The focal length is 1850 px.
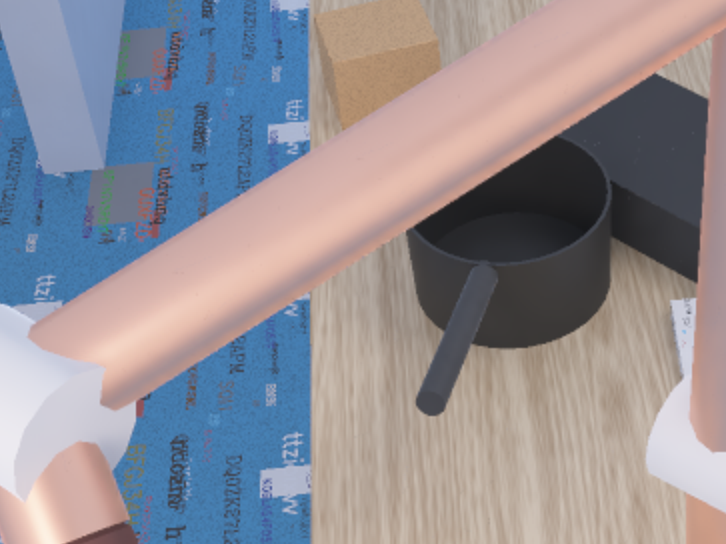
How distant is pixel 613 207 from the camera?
154.9 cm

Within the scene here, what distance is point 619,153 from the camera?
1555 millimetres

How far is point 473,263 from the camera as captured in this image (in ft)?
4.699

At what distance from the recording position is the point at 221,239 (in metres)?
0.874

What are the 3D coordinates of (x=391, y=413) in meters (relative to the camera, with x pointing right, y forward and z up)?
(0.022, 1.457, -0.111)

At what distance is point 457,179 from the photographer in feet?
2.891

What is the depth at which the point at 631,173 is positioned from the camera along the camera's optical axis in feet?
5.035

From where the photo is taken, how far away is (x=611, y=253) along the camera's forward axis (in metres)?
1.518

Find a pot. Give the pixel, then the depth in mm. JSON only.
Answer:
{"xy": [515, 231], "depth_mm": 1589}

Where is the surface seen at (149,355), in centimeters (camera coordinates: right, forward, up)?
(-9.9, 87.3, -3.8)

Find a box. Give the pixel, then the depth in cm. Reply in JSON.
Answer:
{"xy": [375, 55], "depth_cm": 167.1}

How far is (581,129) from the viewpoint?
5.197 ft
